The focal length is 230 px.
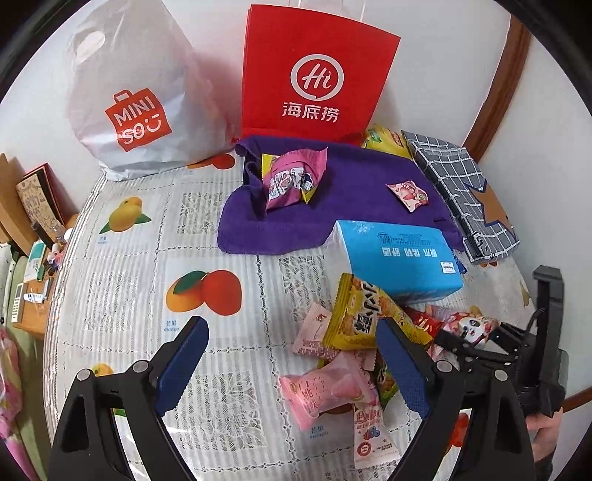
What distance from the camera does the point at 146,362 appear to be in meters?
0.067

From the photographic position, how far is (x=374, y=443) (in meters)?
0.129

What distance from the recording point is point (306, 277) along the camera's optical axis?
0.824 ft

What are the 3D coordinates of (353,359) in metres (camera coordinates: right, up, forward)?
(0.052, -0.087, 0.177)

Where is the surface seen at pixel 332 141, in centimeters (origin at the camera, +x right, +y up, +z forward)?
(7.3, 21.0, 37.0)

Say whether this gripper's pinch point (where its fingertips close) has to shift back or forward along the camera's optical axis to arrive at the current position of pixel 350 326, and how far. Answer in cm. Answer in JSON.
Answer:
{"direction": "forward", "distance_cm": 4.3}

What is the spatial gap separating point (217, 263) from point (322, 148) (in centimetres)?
27.3

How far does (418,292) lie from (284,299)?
0.456ft

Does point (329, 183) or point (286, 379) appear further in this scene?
point (329, 183)

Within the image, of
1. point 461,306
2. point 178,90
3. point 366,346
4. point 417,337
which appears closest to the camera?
point 417,337

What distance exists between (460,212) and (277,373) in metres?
0.388

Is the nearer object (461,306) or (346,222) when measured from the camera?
(346,222)

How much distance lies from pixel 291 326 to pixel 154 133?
0.319 metres

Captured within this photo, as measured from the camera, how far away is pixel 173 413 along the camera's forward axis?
5.92 inches

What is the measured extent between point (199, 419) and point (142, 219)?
0.840 ft

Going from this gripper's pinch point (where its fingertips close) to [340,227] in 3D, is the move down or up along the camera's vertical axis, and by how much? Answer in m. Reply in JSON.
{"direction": "up", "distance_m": 0.065}

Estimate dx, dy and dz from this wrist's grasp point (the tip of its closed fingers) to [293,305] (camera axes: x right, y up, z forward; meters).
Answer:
(0.001, -0.015, 0.101)

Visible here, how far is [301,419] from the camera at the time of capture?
6.26 inches

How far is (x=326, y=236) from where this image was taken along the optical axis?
25.9 cm

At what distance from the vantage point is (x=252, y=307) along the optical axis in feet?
0.733

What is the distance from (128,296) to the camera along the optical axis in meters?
0.203

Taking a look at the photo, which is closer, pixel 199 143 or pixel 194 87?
pixel 194 87

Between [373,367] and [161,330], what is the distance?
206 millimetres

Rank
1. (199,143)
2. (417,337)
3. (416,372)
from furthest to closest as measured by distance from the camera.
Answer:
(199,143) → (417,337) → (416,372)

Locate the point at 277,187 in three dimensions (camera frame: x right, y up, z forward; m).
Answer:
(-0.018, 0.086, 0.273)

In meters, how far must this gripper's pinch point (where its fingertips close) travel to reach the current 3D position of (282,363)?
0.093

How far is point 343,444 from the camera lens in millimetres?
154
